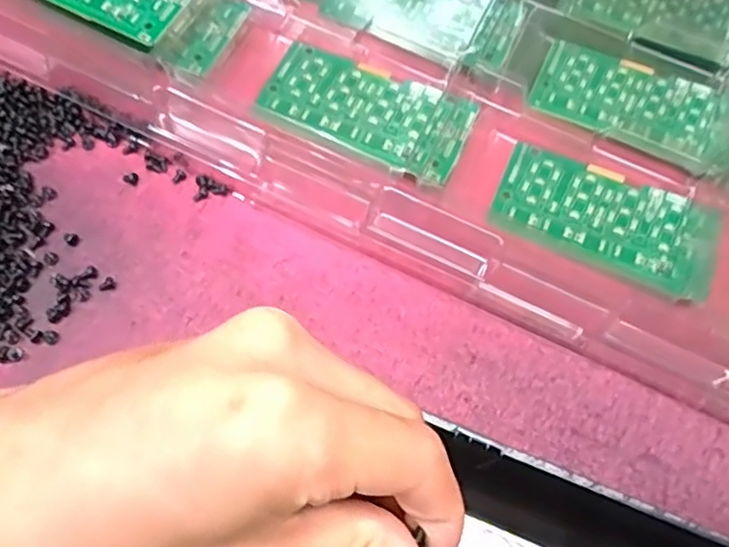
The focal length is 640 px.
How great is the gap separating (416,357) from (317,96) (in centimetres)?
12.8

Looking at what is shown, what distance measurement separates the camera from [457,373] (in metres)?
0.256

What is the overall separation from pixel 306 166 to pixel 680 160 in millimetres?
170

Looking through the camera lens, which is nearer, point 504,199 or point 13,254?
point 13,254

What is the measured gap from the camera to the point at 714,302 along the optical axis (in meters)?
0.275

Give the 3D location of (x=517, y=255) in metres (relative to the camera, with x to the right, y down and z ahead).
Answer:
(0.065, -0.008, 0.278)

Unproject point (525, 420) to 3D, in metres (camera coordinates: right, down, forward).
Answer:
(0.063, 0.057, 0.253)

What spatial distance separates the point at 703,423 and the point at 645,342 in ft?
0.125

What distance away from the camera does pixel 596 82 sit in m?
0.319

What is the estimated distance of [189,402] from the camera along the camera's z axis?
0.429 ft

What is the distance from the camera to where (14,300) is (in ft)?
0.797

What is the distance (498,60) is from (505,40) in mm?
14

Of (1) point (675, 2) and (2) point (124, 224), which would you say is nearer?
(2) point (124, 224)

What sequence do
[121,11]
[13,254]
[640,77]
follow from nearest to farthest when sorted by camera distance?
[13,254] < [121,11] < [640,77]

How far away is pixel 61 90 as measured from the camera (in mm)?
275

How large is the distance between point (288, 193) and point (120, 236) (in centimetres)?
7.3

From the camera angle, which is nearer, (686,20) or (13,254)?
(13,254)

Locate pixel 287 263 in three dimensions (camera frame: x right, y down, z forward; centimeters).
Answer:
(-3.2, -0.4, 26.6)

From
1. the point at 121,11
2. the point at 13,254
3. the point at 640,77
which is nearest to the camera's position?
the point at 13,254

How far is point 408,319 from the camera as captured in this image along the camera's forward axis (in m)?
0.263

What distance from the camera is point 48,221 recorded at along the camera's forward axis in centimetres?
26.0

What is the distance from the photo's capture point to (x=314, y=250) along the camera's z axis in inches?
10.62
